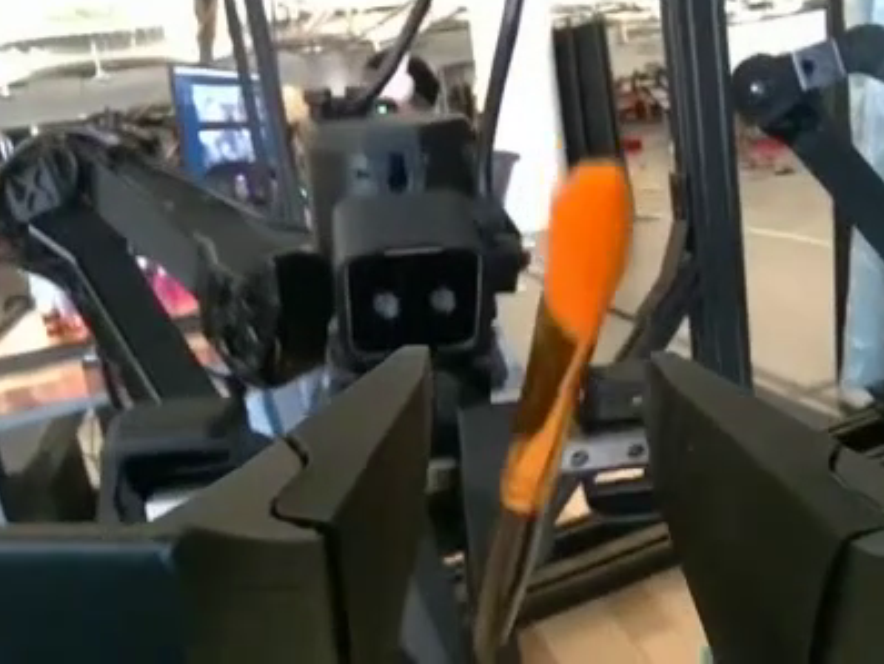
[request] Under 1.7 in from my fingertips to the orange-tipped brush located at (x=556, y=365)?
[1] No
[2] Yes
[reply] [2]
